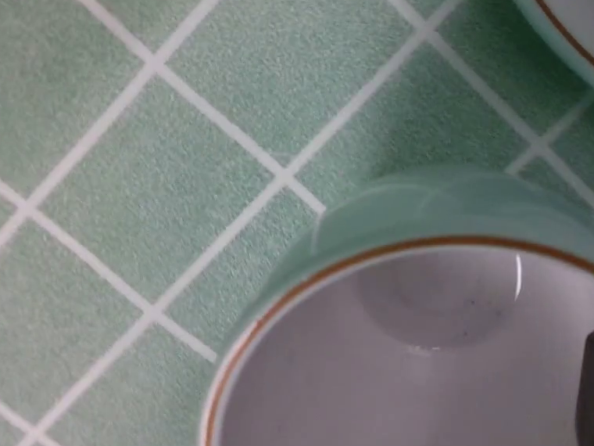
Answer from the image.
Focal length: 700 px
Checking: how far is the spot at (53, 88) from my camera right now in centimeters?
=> 17.1 cm.
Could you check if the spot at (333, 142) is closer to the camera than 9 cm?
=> Nope.
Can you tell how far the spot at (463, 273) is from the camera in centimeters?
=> 16.8 cm.
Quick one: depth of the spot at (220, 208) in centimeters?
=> 17.6 cm.
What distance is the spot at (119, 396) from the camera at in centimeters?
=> 19.1 cm.
